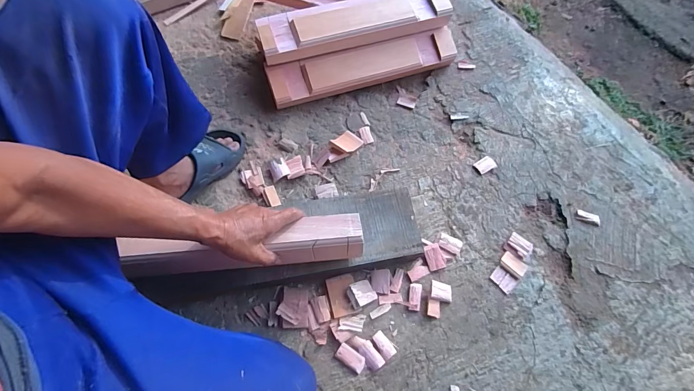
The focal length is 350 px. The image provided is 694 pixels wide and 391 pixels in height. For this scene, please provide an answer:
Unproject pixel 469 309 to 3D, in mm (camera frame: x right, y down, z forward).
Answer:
(250, 233, 704)

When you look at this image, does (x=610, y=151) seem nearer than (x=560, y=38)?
Yes

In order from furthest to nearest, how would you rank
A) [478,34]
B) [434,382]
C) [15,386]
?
[478,34] > [434,382] > [15,386]

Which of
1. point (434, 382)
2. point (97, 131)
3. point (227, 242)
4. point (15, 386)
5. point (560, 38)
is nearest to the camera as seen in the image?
point (15, 386)

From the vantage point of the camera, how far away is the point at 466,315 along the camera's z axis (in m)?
0.700

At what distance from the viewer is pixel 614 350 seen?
676mm

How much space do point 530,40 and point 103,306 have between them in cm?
122.0

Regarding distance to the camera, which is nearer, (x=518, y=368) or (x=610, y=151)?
(x=518, y=368)

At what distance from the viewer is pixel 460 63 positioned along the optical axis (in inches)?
38.32

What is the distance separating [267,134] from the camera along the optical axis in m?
0.874

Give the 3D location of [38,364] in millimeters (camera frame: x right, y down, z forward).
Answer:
(-298, 163, 333)

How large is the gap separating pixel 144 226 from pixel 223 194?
38.5 centimetres

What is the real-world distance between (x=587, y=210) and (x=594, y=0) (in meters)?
0.928

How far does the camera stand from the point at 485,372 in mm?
657

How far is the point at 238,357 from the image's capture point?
0.506 m

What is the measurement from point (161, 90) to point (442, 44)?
714 millimetres

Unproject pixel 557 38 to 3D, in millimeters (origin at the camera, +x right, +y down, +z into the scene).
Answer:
(720, -537, 1181)

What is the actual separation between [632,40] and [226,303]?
1.502 metres

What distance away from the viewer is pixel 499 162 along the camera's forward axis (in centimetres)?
84.9

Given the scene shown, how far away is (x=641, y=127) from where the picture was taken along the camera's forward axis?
101.8 centimetres

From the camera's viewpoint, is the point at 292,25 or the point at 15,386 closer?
the point at 15,386

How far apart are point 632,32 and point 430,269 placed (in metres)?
1.177

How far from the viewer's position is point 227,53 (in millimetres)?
966
